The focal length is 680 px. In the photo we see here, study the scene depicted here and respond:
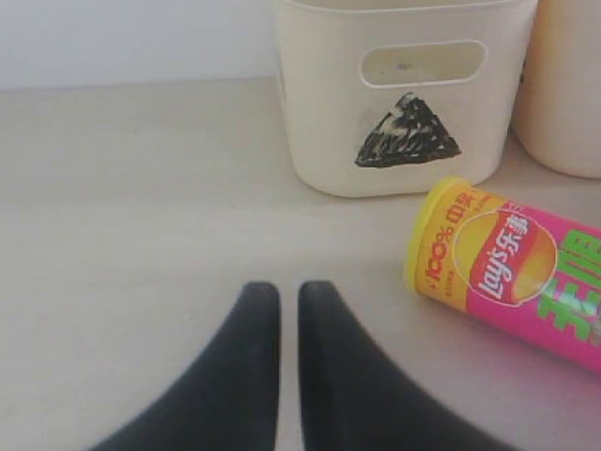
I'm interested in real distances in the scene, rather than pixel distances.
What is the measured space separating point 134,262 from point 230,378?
368 mm

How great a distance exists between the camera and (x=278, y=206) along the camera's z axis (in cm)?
48.9

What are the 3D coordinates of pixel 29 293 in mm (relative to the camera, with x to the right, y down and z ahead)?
(-164, 41, 417)

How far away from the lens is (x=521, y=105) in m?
0.513

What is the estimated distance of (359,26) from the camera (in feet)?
1.301

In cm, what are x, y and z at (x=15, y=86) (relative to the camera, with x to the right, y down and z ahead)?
(-28.2, -13.8, 66.7)

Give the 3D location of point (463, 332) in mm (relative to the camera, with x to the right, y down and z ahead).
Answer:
(90, 59, 383)

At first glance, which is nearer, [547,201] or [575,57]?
[575,57]

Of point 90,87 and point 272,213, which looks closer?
point 272,213

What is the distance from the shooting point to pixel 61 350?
1.240ft

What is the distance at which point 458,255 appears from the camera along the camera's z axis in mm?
358

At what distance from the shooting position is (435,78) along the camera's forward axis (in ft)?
2.117

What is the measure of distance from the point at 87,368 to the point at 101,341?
0.020 metres

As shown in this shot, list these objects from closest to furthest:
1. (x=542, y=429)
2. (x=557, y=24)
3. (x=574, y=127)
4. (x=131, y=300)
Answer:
(x=542, y=429), (x=131, y=300), (x=557, y=24), (x=574, y=127)

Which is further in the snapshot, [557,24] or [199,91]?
[199,91]

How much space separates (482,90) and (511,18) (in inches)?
1.98

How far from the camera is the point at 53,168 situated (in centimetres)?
54.0

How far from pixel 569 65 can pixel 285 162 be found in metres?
0.219

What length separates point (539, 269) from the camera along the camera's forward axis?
33.7cm

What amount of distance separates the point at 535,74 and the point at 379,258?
179 mm

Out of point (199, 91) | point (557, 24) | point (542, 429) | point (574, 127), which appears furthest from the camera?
point (199, 91)

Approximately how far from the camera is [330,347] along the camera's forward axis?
9.2 cm
